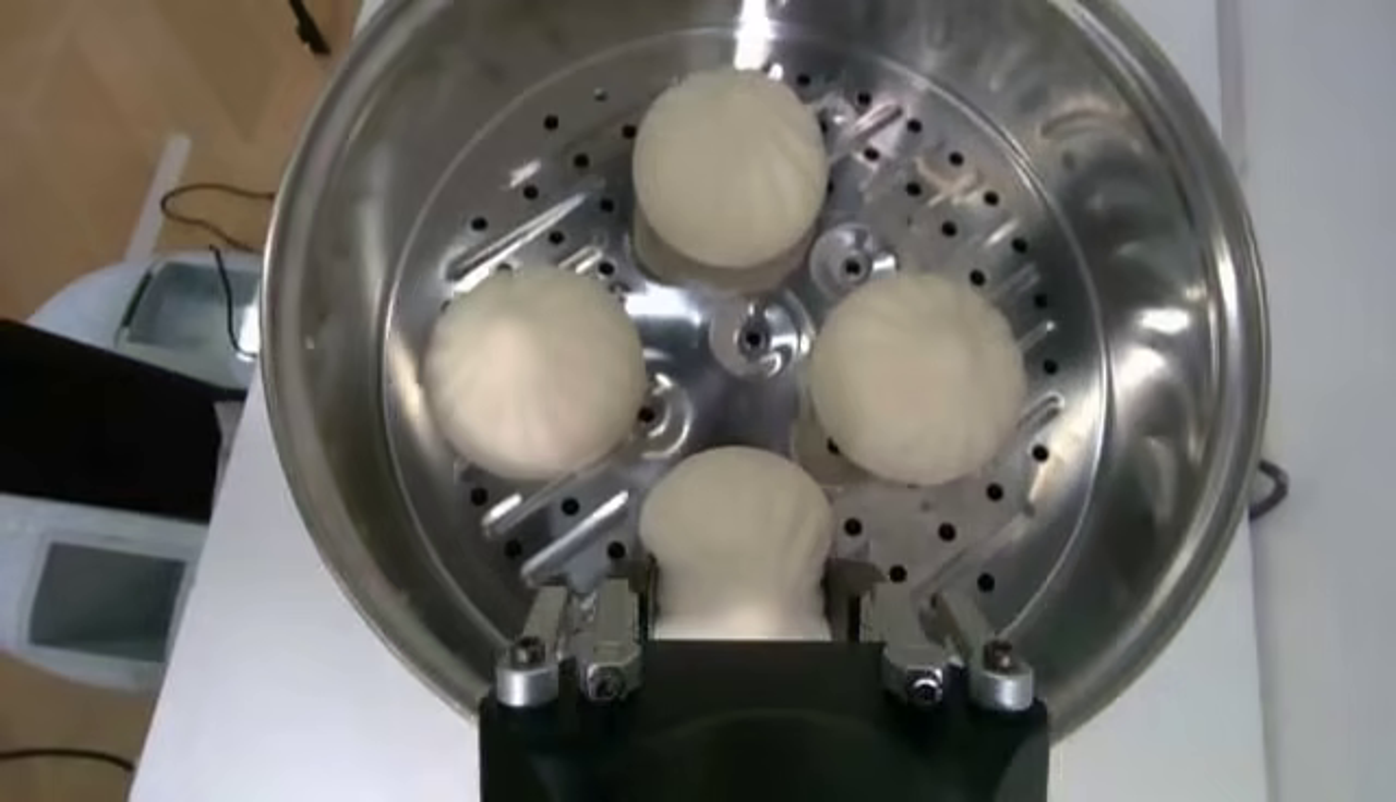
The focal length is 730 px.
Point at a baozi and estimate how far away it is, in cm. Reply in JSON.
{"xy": [740, 537], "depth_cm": 22.9}
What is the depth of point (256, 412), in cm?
41.4
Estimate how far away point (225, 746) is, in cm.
36.9
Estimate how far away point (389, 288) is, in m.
0.26
